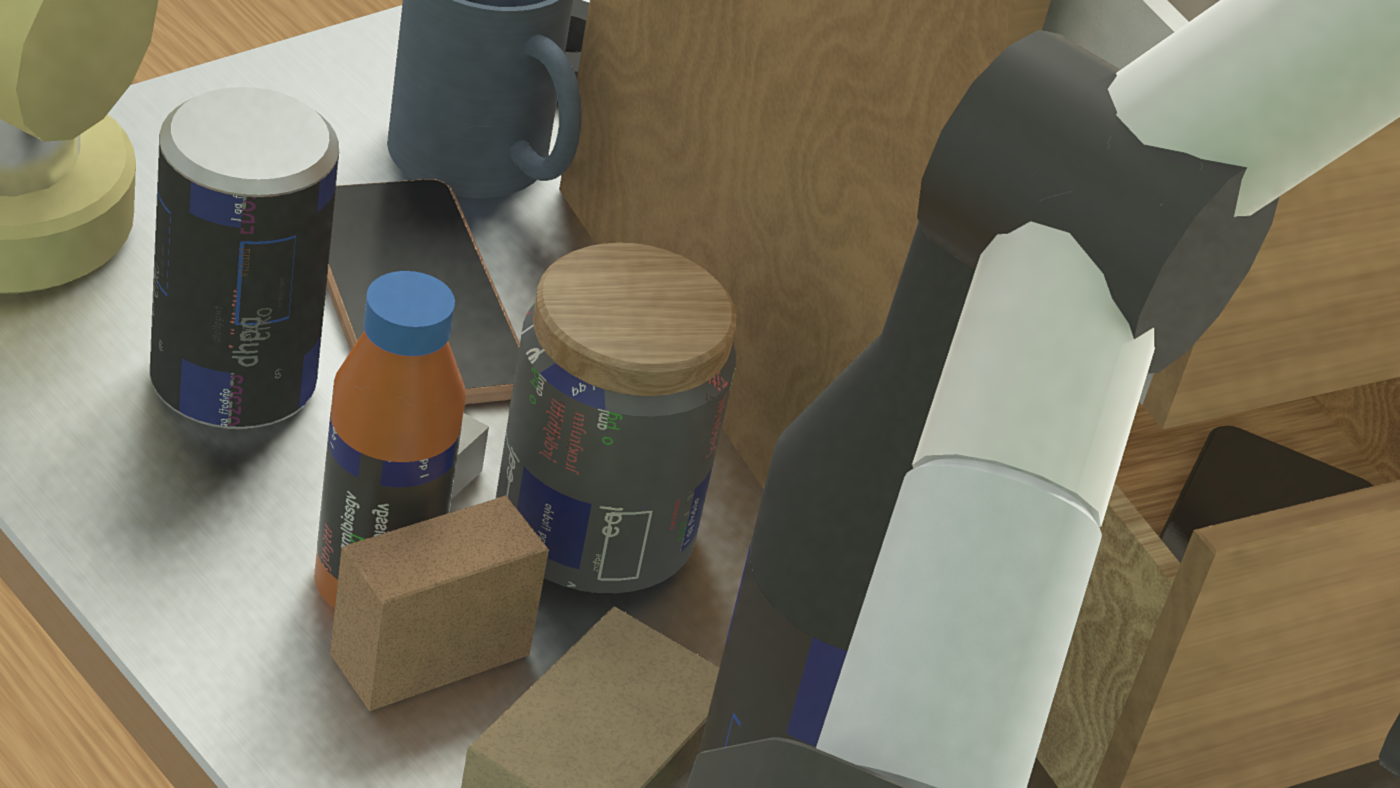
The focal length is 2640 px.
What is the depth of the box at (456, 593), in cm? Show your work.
True size ≈ 8.0 cm
Opposite edges: (332, 637), (545, 562)
Size in pixels = √((545 - 332)² + (637 - 562)²) = 226 px
Distance from the camera = focal length × true size / size in pixels = 2640 × 8.0 / 226 = 93.5 cm
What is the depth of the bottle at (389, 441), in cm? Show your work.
True size ≈ 4.6 cm
Opposite edges: (328, 434), (458, 449)
Size in pixels = √((458 - 328)² + (449 - 434)²) = 131 px
Distance from the camera = focal length × true size / size in pixels = 2640 × 4.6 / 131 = 92.7 cm
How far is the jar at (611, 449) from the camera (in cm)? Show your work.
True size ≈ 13.1 cm
Opposite edges: (588, 591), (645, 245)
Size in pixels = √((645 - 588)² + (591 - 245)²) = 351 px
Distance from the camera = focal length × true size / size in pixels = 2640 × 13.1 / 351 = 98.5 cm
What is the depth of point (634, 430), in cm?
93.6
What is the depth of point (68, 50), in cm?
101.4
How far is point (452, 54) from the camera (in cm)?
112.5
